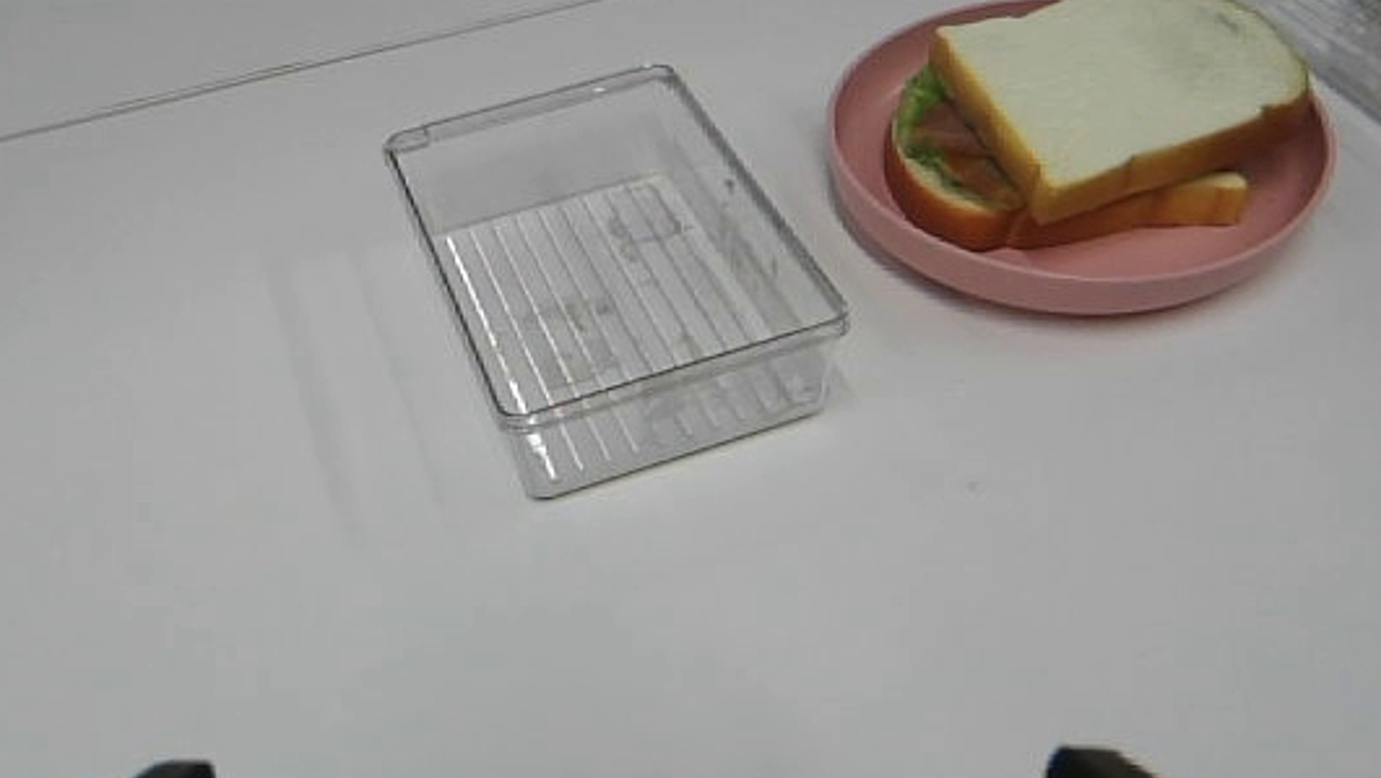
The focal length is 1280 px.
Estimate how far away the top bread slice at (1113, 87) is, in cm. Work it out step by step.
True span ≈ 13.6 cm
Opposite edges: (977, 131), (1277, 36)
Span in the image = √((1277 - 977)² + (131 - 36)²) = 315 px
Depth = focal length · true span / span in the image = 1280 · 13.6 / 315 = 55.3 cm
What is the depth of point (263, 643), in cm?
44.0
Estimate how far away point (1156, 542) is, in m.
0.45
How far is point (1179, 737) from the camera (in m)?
0.40
